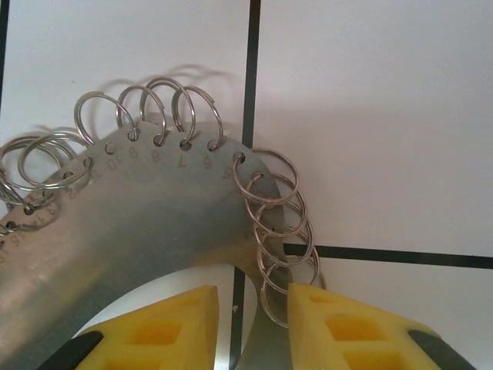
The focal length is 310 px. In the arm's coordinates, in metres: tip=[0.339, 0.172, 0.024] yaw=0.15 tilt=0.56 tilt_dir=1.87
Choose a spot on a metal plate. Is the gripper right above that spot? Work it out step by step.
Metal plate: at (159, 211)
Where the gripper would land: (256, 290)
Gap right in the picture ≈ -0.033 m
Gap up in the picture ≈ 0.028 m
Picture right, in the arm's axes = (cos(yaw), sin(yaw)) = (cos(0.15), sin(0.15)) = (0.989, 0.149)
Picture up, in the arm's axes = (-sin(yaw), cos(yaw)) = (-0.149, 0.989)
Move = gap right · picture right + gap up · picture up = -0.033 · (0.989, 0.149) + 0.028 · (-0.149, 0.989) = (-0.037, 0.023) m
Goal = tip + move = (0.339, 0.172) + (-0.037, 0.023) = (0.302, 0.195) m
Distance to move = √((-0.037)² + 0.023²) = 0.044 m
Lined up (within 0.02 m)? 0.044 ≥ 0.02, so no
